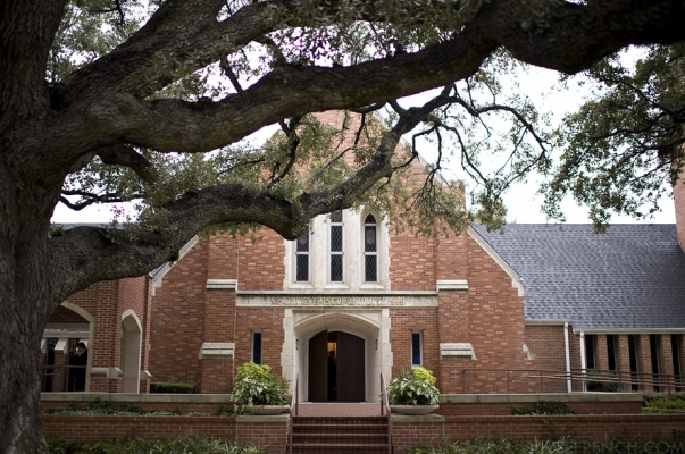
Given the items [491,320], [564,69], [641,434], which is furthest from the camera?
[491,320]

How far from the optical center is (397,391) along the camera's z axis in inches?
587

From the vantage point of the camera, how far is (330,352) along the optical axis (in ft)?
76.5

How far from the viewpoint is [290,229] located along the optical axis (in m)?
9.79

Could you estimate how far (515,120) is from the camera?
15262 mm

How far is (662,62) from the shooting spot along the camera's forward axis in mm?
12600

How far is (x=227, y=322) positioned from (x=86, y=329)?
5537 mm

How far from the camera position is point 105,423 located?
1376 cm

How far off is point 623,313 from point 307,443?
14.3 meters

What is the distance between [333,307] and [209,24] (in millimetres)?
13851

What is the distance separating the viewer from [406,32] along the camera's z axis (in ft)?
26.6

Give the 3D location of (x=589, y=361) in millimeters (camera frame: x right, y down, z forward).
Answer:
(8179, 4467, 24313)

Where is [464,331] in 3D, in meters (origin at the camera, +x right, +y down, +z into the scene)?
(3.42, 2.96, 20.60)

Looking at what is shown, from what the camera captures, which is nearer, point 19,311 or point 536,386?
point 19,311

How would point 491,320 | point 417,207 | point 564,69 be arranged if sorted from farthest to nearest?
point 491,320 → point 417,207 → point 564,69

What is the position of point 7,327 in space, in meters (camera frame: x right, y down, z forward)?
(-2.85, 0.85, 6.22)

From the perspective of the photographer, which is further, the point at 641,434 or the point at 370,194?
the point at 370,194

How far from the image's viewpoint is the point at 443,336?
67.3ft

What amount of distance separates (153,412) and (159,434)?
190 centimetres

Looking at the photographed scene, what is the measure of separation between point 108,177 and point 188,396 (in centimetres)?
531

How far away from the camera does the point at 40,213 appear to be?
6.68 m

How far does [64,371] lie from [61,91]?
18028mm

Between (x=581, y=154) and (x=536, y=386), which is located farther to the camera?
(x=536, y=386)
